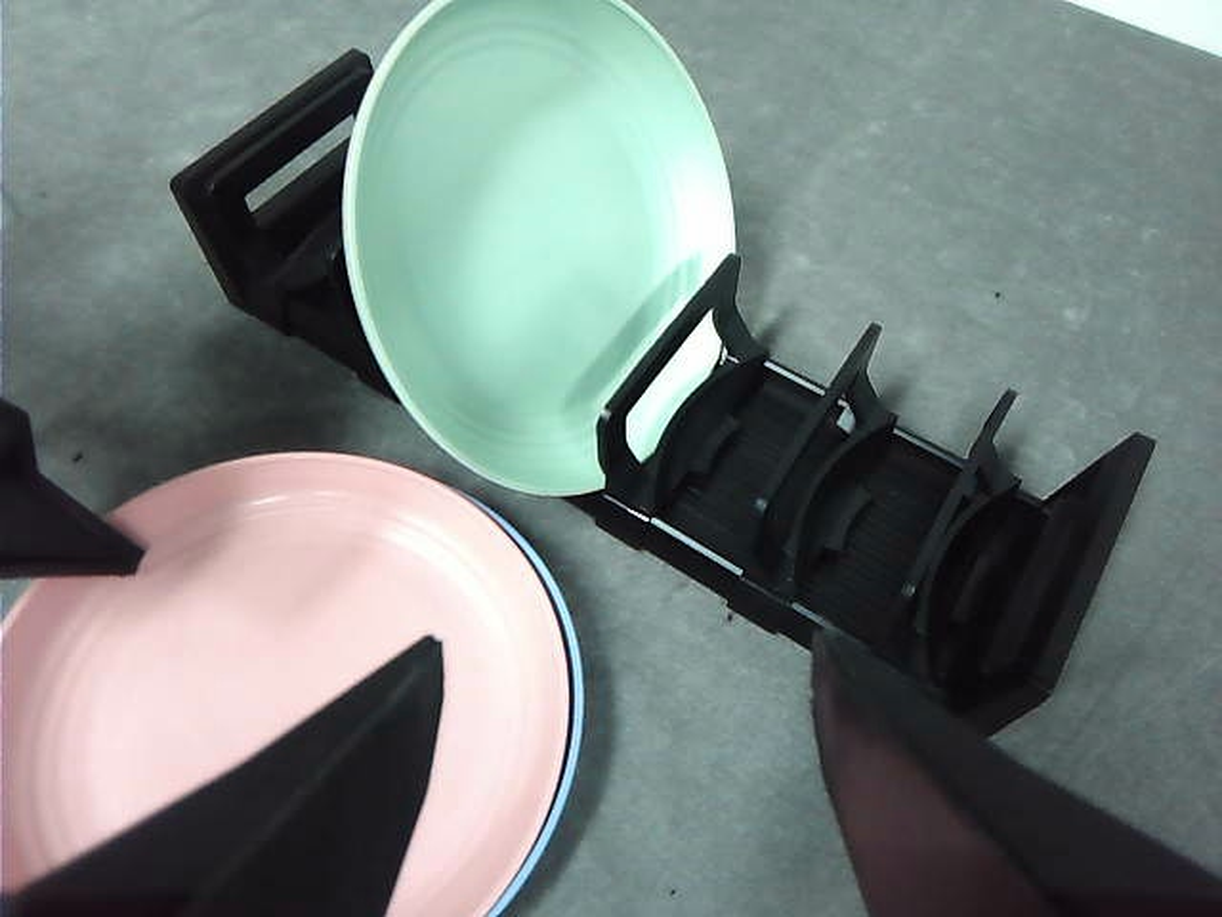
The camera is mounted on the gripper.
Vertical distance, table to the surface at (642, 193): 0.06 m
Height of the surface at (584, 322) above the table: 0.04 m
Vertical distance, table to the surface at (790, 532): 0.03 m
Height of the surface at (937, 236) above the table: 0.00 m
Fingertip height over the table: 0.23 m
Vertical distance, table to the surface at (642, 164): 0.07 m
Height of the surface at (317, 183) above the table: 0.04 m
